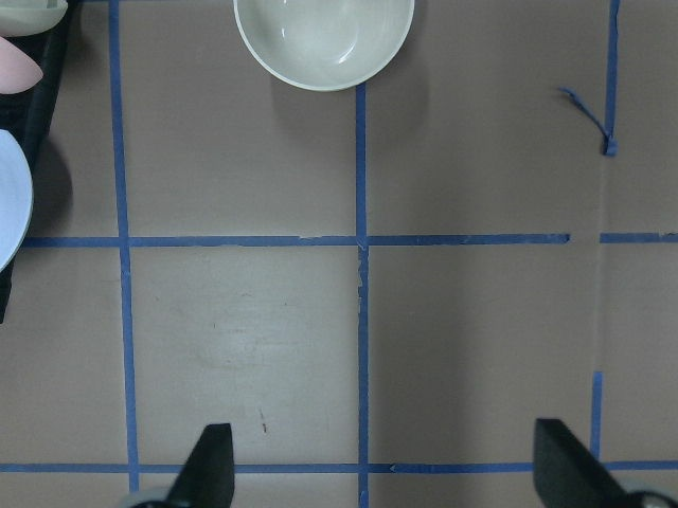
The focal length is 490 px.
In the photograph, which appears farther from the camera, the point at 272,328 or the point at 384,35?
the point at 272,328

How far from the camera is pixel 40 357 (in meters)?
0.506

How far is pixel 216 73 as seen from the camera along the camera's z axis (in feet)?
1.576

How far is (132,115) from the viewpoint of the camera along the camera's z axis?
48.5cm

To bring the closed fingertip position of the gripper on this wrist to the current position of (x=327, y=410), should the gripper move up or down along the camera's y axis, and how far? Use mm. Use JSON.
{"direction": "down", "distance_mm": 102}

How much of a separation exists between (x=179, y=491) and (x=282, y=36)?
0.436 meters

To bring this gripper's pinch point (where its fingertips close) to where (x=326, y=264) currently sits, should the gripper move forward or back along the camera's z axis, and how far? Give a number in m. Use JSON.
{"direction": "forward", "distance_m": 0.335}

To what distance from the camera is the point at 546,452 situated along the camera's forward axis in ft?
0.446

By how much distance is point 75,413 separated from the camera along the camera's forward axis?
511 mm

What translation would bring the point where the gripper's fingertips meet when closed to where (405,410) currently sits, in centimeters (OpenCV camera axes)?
(5.3, 10.2, 34.8)

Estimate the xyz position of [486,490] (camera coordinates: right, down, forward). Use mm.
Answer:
(152, 247, 515)

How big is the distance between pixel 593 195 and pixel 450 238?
147mm

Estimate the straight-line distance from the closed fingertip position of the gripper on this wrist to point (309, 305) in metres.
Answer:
0.342

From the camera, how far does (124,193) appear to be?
49.1 cm

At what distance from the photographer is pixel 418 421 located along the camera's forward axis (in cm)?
50.9

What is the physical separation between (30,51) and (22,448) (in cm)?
40.1

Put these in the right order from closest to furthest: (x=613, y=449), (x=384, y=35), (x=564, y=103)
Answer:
(x=384, y=35) → (x=564, y=103) → (x=613, y=449)

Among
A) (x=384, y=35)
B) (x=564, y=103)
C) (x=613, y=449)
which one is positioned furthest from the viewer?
(x=613, y=449)

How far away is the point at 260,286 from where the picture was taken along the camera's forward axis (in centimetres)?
49.8

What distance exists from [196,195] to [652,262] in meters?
0.462

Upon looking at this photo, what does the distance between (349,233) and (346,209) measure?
0.080 feet

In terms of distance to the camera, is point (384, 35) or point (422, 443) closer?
point (384, 35)

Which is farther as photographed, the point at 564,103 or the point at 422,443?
the point at 422,443

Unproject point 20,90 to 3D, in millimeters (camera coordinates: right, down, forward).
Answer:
(-275, -142, 418)

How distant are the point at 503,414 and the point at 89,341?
0.433m

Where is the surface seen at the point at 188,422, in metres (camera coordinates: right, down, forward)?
(-0.160, 0.174, 0.511)

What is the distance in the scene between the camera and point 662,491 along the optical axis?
0.514m
